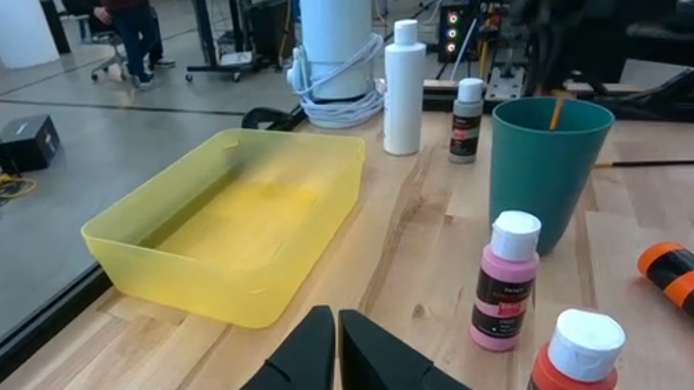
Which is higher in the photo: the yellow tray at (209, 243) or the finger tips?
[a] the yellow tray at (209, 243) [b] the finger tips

[a] the yellow tray at (209, 243)

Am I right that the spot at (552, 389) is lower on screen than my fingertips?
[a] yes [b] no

[a] yes

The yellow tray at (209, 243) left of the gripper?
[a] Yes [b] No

[a] Yes

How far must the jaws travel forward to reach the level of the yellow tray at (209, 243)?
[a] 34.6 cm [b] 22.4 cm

[a] 34.6 cm

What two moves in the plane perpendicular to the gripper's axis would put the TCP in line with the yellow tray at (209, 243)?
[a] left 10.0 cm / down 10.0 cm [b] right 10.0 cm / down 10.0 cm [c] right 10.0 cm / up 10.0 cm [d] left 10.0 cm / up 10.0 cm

[a] left 10.0 cm / down 10.0 cm

